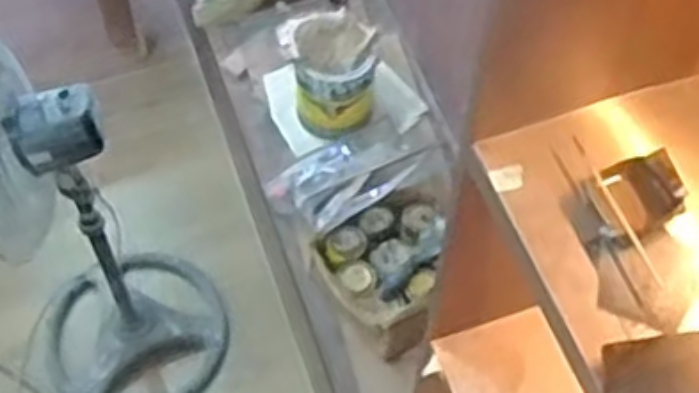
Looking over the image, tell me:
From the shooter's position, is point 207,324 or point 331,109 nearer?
point 331,109

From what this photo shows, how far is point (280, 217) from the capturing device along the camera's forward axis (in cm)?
200.5

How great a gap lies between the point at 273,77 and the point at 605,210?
1.23 meters

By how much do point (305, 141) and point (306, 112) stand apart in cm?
6.8

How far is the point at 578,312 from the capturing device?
941mm

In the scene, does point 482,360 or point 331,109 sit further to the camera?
point 331,109

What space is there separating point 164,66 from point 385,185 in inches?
41.36

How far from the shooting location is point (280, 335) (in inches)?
89.37

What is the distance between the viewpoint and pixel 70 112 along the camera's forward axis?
5.482 feet

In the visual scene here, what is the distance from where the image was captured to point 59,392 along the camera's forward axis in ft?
7.17

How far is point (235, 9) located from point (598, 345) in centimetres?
141.8

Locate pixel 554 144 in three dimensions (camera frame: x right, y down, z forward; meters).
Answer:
(0.204, -0.052, 1.022)

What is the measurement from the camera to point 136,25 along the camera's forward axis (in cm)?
264.4

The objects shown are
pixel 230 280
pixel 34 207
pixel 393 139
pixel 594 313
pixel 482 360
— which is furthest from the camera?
pixel 230 280

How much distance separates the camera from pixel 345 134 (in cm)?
208.1

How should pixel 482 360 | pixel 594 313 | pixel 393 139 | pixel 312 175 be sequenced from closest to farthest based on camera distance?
pixel 594 313 → pixel 482 360 → pixel 312 175 → pixel 393 139

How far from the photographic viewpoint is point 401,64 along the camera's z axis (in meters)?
2.23

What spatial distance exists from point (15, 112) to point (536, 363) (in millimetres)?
906

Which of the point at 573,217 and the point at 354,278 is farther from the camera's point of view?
the point at 354,278

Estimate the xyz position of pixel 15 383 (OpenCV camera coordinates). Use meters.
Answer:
(-0.715, 0.399, 2.200)

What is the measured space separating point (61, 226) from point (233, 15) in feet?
2.09

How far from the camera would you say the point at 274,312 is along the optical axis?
90.30 inches

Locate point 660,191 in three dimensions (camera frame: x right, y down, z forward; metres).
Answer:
(0.296, -0.005, 0.975)
